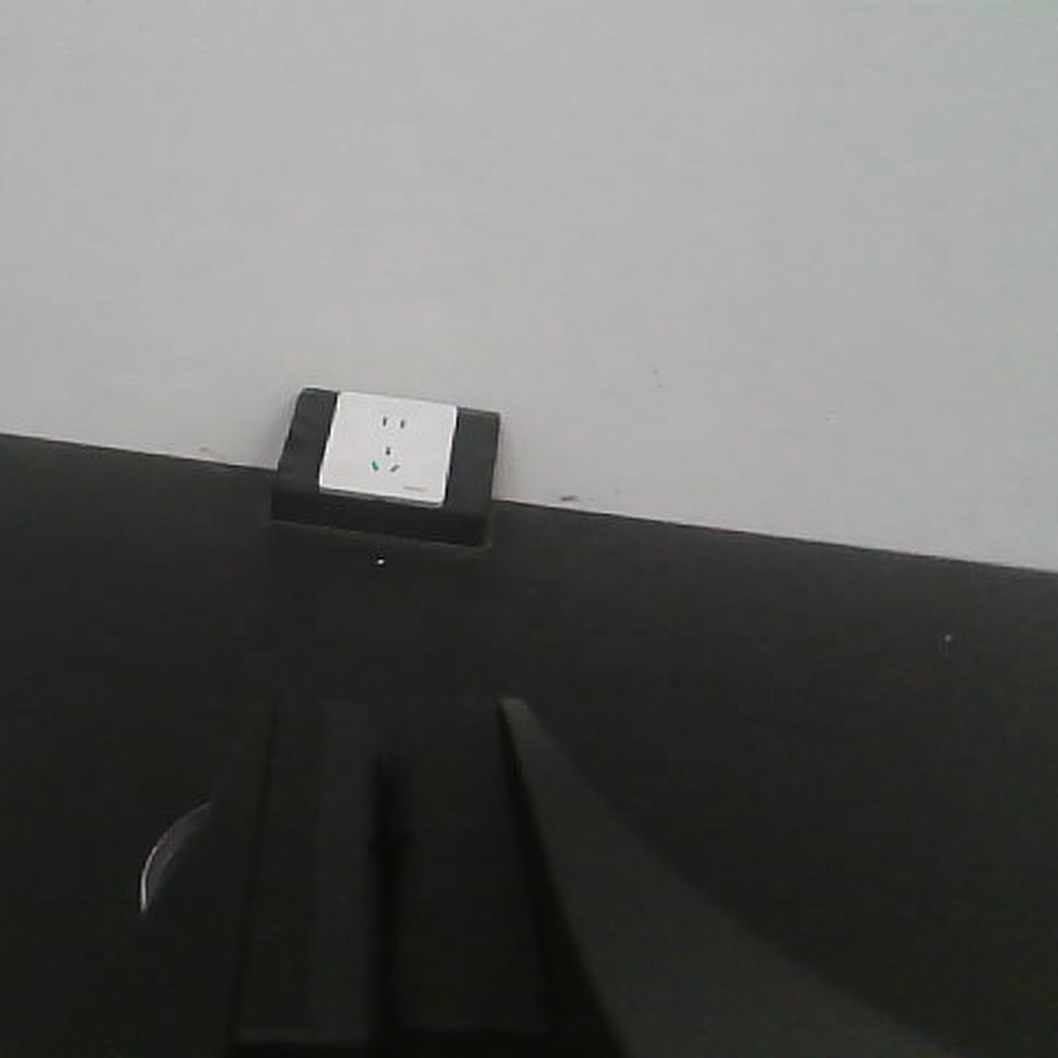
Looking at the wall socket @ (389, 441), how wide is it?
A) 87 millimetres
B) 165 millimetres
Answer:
A
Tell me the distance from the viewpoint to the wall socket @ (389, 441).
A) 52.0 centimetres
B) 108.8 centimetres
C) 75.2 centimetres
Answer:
C
